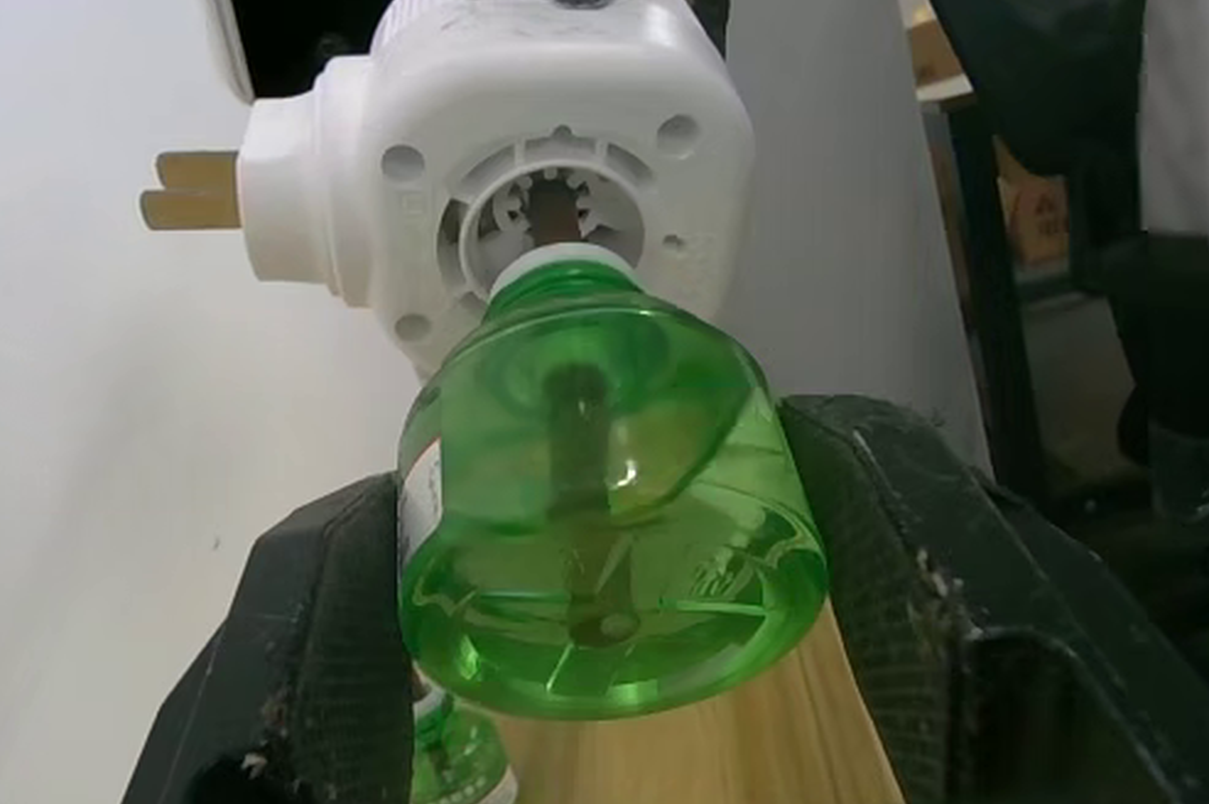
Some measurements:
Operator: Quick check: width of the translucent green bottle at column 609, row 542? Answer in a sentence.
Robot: The translucent green bottle at column 609, row 542 measures 3.9 centimeters across.
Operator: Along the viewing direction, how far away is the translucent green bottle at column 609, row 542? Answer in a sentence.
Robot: From the viewpoint of this photo, the translucent green bottle at column 609, row 542 is 9.1 centimeters away.
